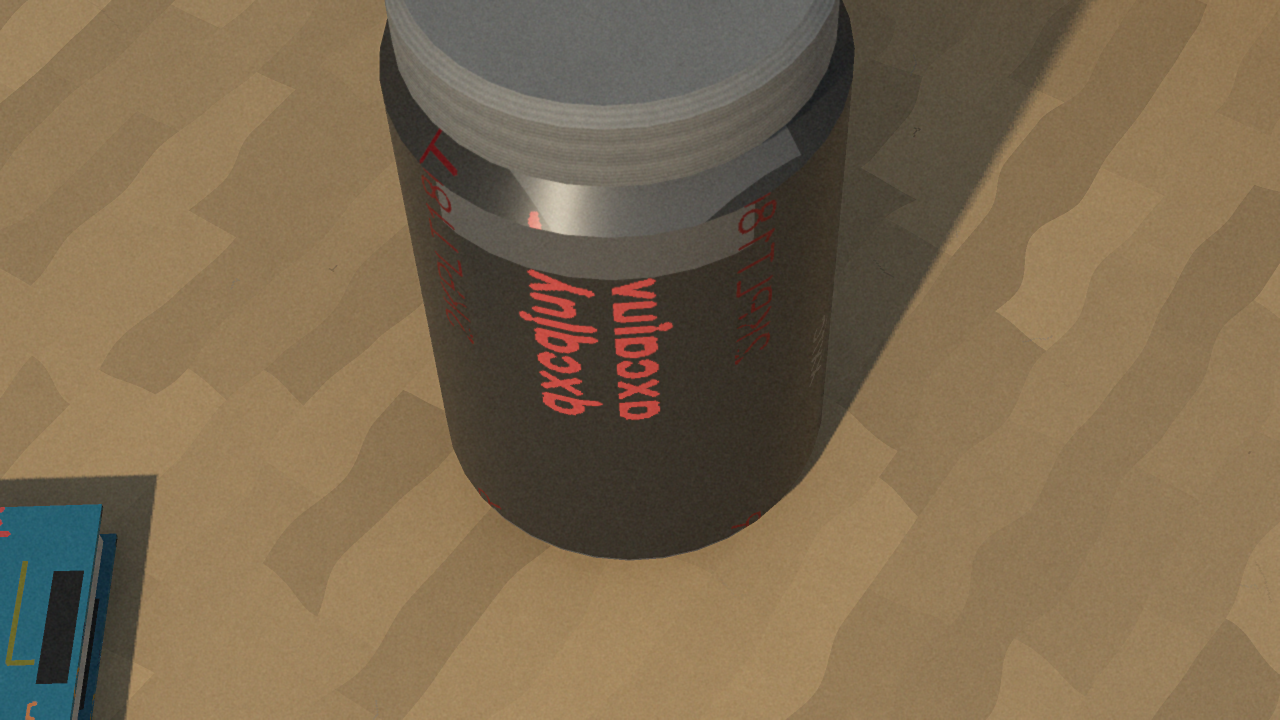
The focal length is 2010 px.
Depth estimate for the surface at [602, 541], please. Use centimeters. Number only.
32.3
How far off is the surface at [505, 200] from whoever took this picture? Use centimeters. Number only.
25.7
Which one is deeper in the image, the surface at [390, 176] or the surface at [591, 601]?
surface at [390, 176]
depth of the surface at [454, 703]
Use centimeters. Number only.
32.0
